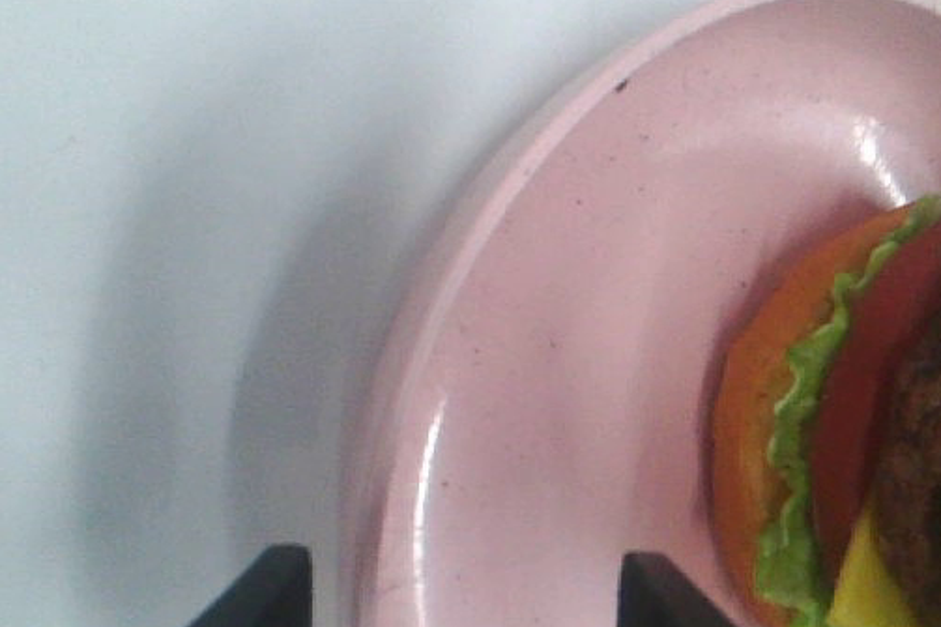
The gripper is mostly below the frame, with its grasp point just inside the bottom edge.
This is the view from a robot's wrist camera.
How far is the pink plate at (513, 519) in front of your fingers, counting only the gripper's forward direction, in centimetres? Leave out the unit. 3.8
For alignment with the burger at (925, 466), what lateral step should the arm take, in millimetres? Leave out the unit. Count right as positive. 75
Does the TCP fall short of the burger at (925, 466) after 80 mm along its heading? no
